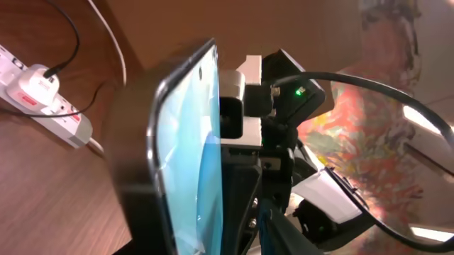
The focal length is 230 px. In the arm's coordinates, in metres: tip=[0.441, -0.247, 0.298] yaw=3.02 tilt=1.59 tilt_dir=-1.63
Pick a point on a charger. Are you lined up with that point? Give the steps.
Charger: at (30, 83)
Where the gripper would land if lowered vertically: left of the image
Error right in the image ≈ -0.114 m (measured in the arm's xy plane; from this camera angle, the point appears right of the landing spot)
Error up in the image ≈ 0.242 m
Image right, in the arm's axes = (cos(yaw), sin(yaw)) = (cos(3.02), sin(3.02)) = (-0.993, 0.121)
Image up, in the arm's axes = (-sin(yaw), cos(yaw)) = (-0.121, -0.993)
Move = error right × image right + error up × image up = -0.114 × (-0.993, 0.121) + 0.242 × (-0.121, -0.993) = (0.084, -0.254) m
New position = tip + move = (0.441, -0.247) + (0.084, -0.254) = (0.525, -0.501) m
Distance to move = √(0.084² + (-0.254)²) = 0.268 m
Lined up (within 0.02 m)? 0.268 ≥ 0.02, so no
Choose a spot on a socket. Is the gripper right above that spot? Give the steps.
Socket: at (52, 112)
Where the gripper would land if lowered vertically: left of the image
Error right in the image ≈ -0.067 m (measured in the arm's xy plane; from this camera angle, the point appears right of the landing spot)
Error up in the image ≈ 0.278 m
Image right, in the arm's axes = (cos(yaw), sin(yaw)) = (cos(3.02), sin(3.02)) = (-0.993, 0.121)
Image up, in the arm's axes = (-sin(yaw), cos(yaw)) = (-0.121, -0.993)
Move = error right × image right + error up × image up = -0.067 × (-0.993, 0.121) + 0.278 × (-0.121, -0.993) = (0.033, -0.284) m
New position = tip + move = (0.441, -0.247) + (0.033, -0.284) = (0.474, -0.531) m
Distance to move = √(0.033² + (-0.284)²) = 0.286 m
Lined up (within 0.02 m)? 0.286 ≥ 0.02, so no
